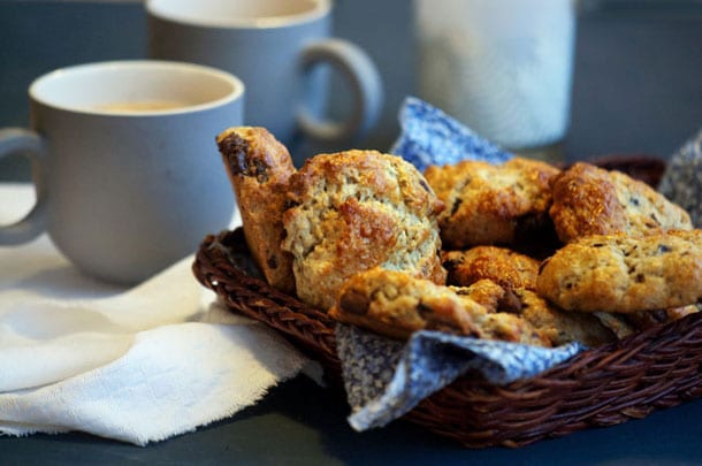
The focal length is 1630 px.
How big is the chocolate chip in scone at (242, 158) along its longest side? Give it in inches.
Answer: approx. 1.0 in
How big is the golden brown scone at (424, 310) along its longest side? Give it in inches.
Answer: approx. 3.0 in
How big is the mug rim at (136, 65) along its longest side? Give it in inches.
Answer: approx. 3.9 in
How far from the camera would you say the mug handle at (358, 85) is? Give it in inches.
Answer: approx. 35.0 in
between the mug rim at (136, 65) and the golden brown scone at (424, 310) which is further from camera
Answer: the mug rim
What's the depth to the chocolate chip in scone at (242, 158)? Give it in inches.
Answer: approx. 25.6 in
